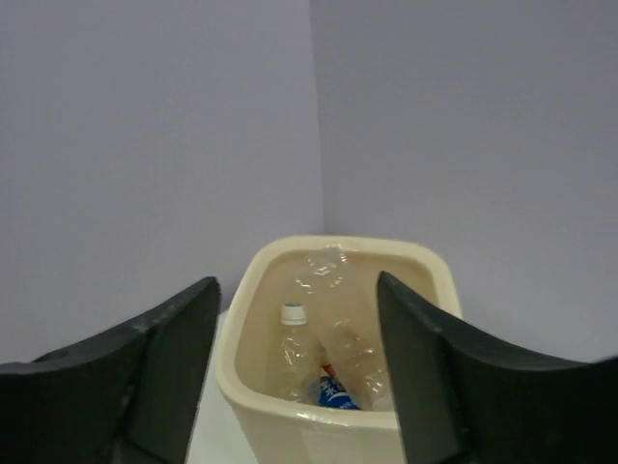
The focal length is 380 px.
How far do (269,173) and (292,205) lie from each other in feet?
0.310

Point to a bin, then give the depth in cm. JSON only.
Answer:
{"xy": [241, 300], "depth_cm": 36.4}

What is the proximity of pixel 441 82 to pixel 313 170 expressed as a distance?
1.031 feet

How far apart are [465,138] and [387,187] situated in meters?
0.171

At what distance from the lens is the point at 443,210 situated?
587 millimetres

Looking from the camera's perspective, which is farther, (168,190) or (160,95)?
(168,190)

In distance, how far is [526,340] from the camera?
1.911ft

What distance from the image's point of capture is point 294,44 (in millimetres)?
604

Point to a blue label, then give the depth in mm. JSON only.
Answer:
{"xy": [333, 391], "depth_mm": 433}

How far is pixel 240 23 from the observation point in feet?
1.740

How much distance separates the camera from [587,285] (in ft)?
1.554

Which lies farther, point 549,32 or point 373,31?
point 373,31

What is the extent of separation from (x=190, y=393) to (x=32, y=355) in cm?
55.2

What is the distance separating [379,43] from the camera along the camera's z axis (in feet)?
1.754

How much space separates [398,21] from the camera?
49.9 cm

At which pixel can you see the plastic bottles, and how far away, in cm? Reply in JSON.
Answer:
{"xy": [290, 353], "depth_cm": 43.2}

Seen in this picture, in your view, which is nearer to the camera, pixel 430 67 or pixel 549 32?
pixel 549 32

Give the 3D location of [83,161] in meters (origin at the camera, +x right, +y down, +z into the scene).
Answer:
(-0.282, -0.090, 0.469)

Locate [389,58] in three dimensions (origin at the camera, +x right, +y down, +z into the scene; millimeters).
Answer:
(111, -248, 534)

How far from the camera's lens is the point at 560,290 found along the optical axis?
50.4 centimetres
